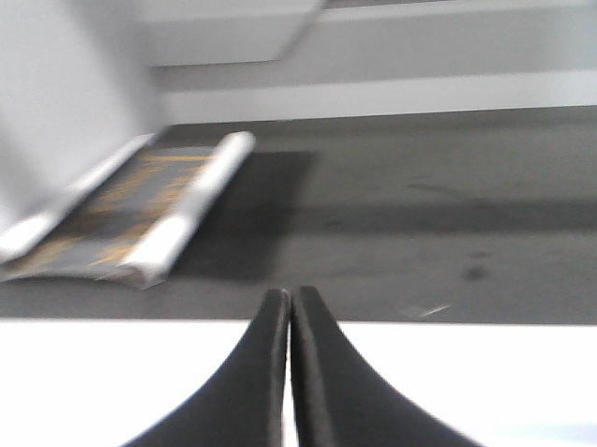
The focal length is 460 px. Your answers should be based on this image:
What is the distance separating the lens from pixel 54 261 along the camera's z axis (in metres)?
0.508

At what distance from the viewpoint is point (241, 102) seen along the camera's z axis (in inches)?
40.09

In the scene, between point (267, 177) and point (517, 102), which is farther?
point (517, 102)

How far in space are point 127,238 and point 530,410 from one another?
440 mm

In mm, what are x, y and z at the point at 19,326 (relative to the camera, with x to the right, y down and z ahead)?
(-231, 85, 385)

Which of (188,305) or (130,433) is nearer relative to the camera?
(130,433)

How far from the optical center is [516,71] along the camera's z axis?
0.958 m

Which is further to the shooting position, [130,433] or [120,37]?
[120,37]

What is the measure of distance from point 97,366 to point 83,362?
0.044 ft

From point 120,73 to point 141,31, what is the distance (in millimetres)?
152

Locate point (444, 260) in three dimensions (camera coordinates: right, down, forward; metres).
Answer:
(0.148, 0.037, 0.475)

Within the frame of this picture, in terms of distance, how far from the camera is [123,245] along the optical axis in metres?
0.535

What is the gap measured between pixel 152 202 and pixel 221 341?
0.339m

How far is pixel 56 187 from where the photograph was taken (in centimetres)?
62.4

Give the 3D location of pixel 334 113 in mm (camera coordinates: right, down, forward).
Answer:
(79, -244, 1019)

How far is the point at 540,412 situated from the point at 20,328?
0.391 metres

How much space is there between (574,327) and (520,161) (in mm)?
392

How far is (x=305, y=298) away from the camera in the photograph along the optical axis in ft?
0.358

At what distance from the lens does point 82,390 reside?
327mm

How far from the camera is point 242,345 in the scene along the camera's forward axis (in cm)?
8.9

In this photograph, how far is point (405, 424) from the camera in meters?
0.064

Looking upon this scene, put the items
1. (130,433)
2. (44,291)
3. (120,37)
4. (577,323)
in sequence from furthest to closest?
1. (120,37)
2. (44,291)
3. (577,323)
4. (130,433)

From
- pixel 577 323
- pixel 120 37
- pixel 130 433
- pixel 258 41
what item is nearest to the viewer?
pixel 130 433
